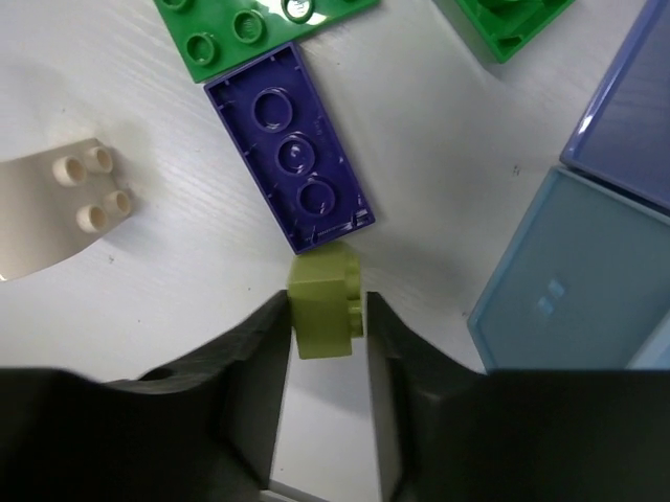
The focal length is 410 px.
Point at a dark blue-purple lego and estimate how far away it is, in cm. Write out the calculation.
Pixel: (266, 101)
Edge pixels: (248, 63), (335, 237)
Span in the image = √((335 - 248)² + (237 - 63)²) = 195 px
Real span ≈ 6.3 cm
Depth = focal length × real span / span in the image = 410 × 6.3 / 195 = 13.2 cm
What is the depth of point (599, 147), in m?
0.14
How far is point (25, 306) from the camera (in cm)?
17.6
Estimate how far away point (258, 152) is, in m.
0.14
